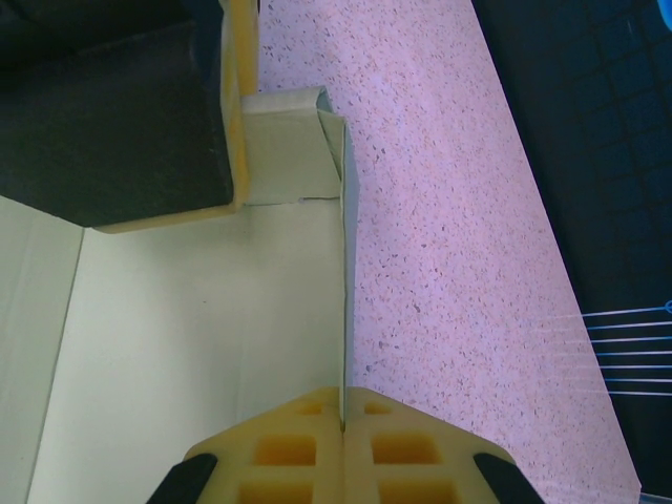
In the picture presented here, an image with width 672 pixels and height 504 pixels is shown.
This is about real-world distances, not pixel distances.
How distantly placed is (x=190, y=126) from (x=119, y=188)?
2.4cm

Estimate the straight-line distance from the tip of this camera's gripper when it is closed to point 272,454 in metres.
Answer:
0.03

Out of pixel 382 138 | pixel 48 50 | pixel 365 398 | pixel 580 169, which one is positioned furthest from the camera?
pixel 580 169

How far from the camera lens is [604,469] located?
44.4 cm

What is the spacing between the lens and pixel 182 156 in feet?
0.23

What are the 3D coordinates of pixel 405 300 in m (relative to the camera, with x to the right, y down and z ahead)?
(0.044, 0.029, 0.267)

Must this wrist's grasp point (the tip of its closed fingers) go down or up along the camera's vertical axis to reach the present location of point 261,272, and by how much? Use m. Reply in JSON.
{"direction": "up", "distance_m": 0.029}

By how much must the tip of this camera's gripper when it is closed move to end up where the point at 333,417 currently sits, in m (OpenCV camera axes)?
(-0.002, -0.005, -0.017)

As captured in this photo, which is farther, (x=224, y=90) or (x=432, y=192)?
(x=432, y=192)

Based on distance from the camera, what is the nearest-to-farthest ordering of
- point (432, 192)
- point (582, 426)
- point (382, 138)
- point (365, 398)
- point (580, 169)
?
point (365, 398)
point (382, 138)
point (432, 192)
point (582, 426)
point (580, 169)

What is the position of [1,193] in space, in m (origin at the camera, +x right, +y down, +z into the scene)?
(-0.065, -0.012, 0.079)

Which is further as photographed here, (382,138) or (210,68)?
(382,138)

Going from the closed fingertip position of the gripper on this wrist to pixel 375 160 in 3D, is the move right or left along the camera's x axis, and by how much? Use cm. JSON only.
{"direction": "right", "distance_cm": 2.4}

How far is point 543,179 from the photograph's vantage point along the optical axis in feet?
1.58

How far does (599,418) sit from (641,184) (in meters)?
0.26

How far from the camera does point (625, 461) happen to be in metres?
0.49

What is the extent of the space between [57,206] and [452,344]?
26.3 cm

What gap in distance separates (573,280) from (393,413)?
1.669 feet

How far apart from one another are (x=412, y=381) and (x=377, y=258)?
3.15 inches

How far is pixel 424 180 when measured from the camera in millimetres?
310

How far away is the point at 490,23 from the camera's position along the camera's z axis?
1.498ft

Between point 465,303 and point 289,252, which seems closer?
point 289,252

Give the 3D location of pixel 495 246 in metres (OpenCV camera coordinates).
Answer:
(0.141, -0.009, 0.367)

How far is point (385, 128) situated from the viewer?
0.29 metres

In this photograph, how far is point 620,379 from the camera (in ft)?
1.67

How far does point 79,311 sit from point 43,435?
0.04 meters

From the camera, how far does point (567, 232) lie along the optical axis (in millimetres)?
486
